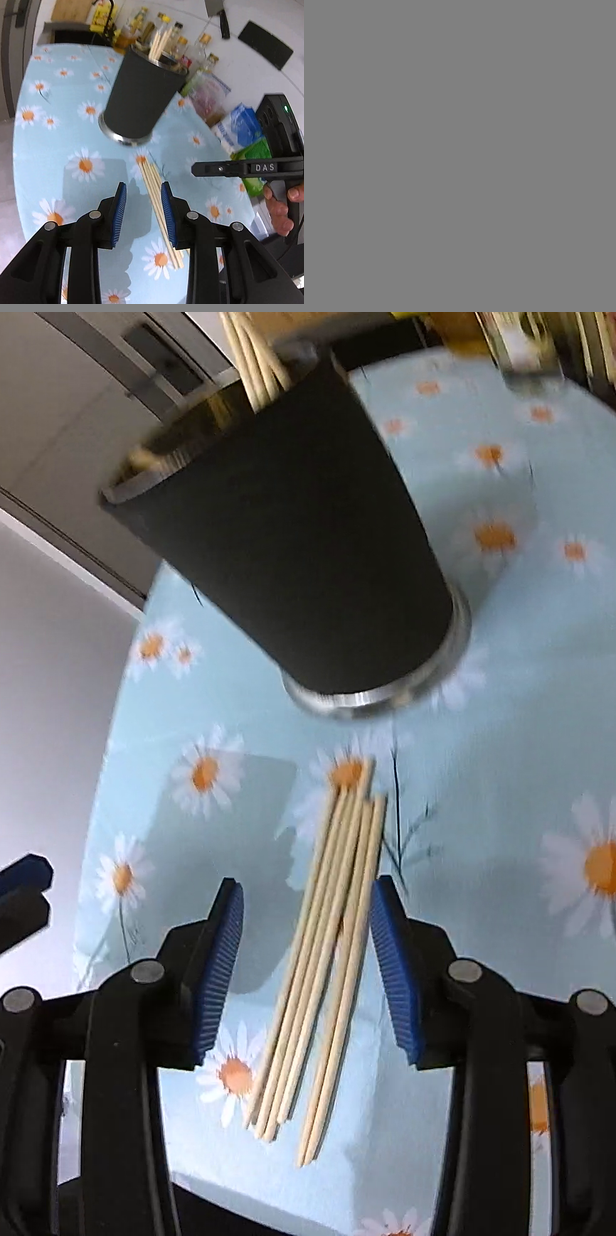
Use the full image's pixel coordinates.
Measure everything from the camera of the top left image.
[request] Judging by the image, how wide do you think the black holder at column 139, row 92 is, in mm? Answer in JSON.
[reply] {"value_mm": 97}
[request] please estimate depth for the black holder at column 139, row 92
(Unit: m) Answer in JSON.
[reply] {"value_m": 0.211}
